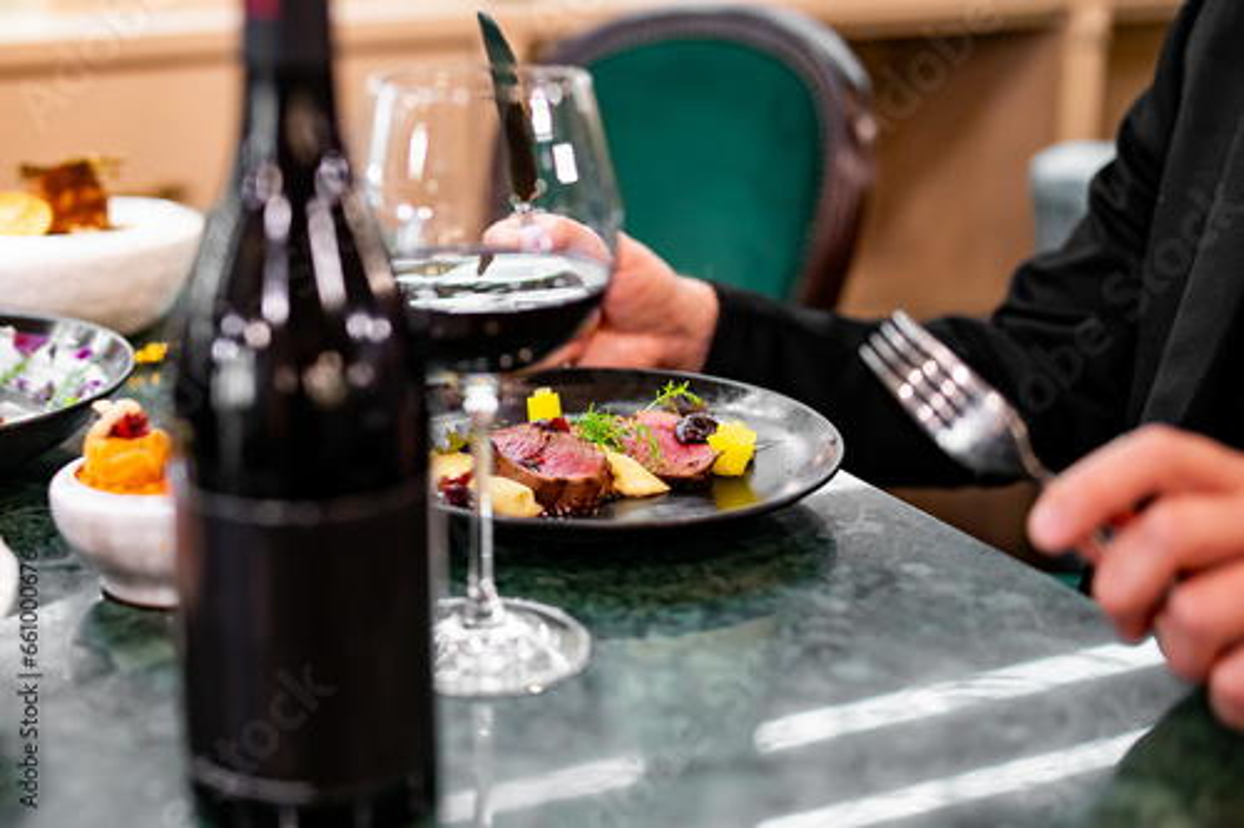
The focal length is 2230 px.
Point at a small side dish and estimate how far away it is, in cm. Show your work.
Pixel: (120, 506)
Edges: (105, 401), (135, 602)
Apparent size = sqrt((135 - 105)^2 + (602 - 401)^2) = 203 px
Physical size ≈ 8.0 cm
Distance from the camera = focal length * physical size / apparent size = 2230 * 8.0 / 203 = 87.9 cm
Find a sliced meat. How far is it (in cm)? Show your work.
Pixel: (553, 468)
Edges: (493, 438), (608, 493)
Apparent size = sqrt((608 - 493)^2 + (493 - 438)^2) = 127 px
Physical size ≈ 5.5 cm
Distance from the camera = focal length * physical size / apparent size = 2230 * 5.5 / 127 = 96.6 cm
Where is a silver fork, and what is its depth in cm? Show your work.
Pixel: (959, 409)
Edges: (877, 331), (1105, 545)
Apparent size = sqrt((1105 - 877)^2 + (545 - 331)^2) = 313 px
Physical size ≈ 13.0 cm
Distance from the camera = focal length * physical size / apparent size = 2230 * 13.0 / 313 = 92.6 cm
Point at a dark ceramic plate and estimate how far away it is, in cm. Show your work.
Pixel: (727, 498)
Edges: (434, 423), (842, 458)
Apparent size = sqrt((842 - 434)^2 + (458 - 423)^2) = 409 px
Physical size ≈ 19.0 cm
Distance from the camera = focal length * physical size / apparent size = 2230 * 19.0 / 409 = 103.6 cm
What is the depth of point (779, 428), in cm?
106.4
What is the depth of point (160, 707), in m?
0.814
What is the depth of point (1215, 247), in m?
1.228
